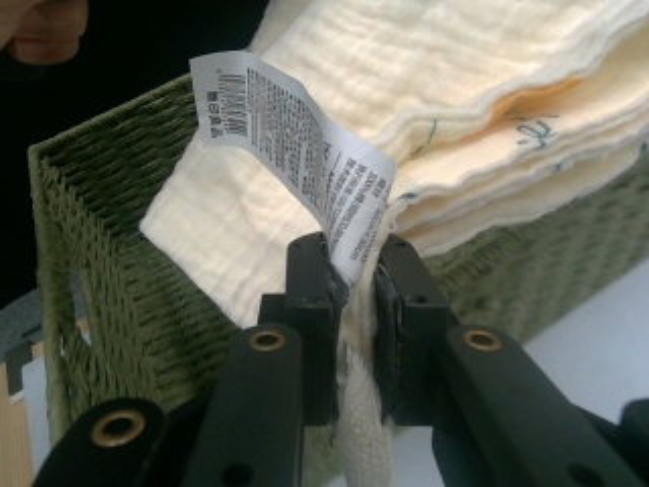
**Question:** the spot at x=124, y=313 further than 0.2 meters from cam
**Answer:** yes

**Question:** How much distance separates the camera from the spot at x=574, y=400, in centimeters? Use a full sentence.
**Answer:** From the viewpoint of this photo, the spot at x=574, y=400 is 24.0 centimeters away.

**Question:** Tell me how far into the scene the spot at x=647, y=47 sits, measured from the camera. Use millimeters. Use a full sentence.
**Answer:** Seen from the camera, the spot at x=647, y=47 lies at a depth of 118 millimeters.

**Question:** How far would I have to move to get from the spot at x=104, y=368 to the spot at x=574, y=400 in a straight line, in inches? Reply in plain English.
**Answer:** Straight-line distance, the spot at x=104, y=368 to the spot at x=574, y=400: 9.6 inches.

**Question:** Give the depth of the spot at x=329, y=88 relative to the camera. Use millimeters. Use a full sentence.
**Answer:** From the lens, the spot at x=329, y=88 is about 168 millimeters away.

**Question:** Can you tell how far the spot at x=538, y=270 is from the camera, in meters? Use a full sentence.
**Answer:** The camera sees the spot at x=538, y=270 at a depth of 0.198 meters.

